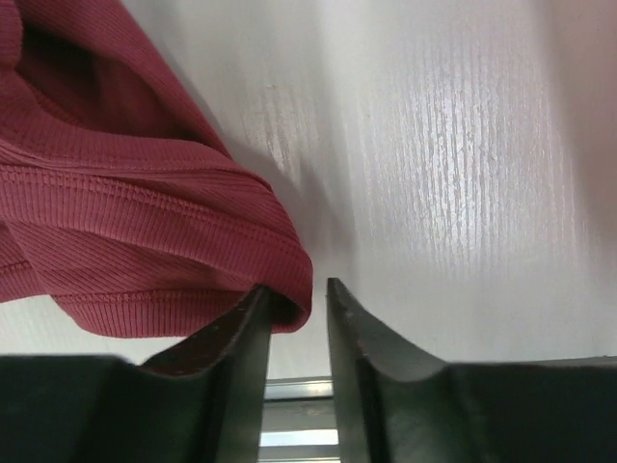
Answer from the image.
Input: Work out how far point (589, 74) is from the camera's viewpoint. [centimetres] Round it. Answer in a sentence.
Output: The z-distance from the camera to point (589, 74) is 13 cm.
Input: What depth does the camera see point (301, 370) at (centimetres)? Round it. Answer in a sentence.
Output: Looking through the camera, point (301, 370) is about 18 cm away.
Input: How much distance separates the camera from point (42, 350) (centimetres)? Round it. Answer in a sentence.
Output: The distance from the camera to point (42, 350) is 20 cm.
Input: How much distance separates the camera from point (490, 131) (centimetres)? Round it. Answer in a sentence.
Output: The distance between the lens and point (490, 131) is 14 cm.
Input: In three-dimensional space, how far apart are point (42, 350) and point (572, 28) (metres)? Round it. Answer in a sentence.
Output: As the crow flies, point (42, 350) to point (572, 28) is 0.27 m.
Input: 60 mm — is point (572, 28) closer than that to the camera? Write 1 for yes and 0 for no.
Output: 0
